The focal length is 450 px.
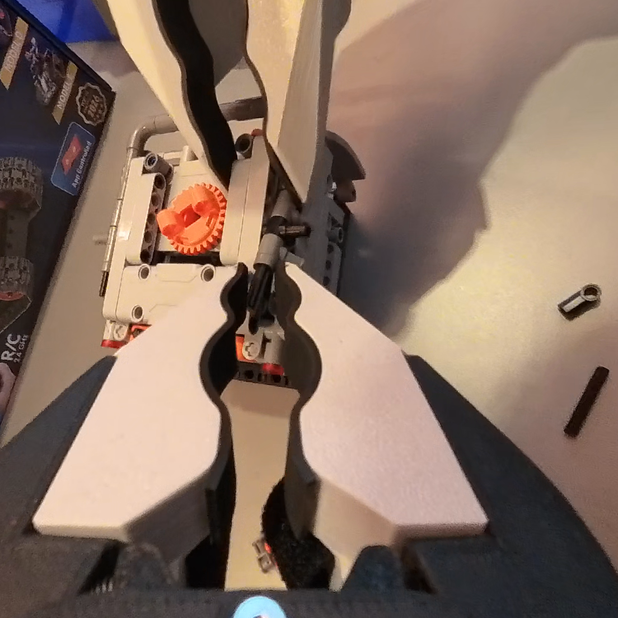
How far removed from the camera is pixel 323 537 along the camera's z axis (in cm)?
7.3

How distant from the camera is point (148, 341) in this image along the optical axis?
9.5cm

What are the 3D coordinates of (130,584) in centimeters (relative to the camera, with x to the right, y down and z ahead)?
(-2.3, 3.4, 5.3)

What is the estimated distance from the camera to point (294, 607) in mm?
50

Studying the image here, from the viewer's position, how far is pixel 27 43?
11.63 inches

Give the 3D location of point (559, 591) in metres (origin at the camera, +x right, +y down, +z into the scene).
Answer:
(0.030, 0.035, 0.059)

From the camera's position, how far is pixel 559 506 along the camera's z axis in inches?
2.75

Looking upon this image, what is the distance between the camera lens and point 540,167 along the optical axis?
0.758 ft

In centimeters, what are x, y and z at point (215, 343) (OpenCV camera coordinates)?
(-2.1, 0.8, 9.6)

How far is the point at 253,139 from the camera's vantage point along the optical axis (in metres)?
0.162

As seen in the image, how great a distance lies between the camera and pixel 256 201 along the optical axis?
0.156 metres

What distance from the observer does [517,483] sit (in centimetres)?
7.2
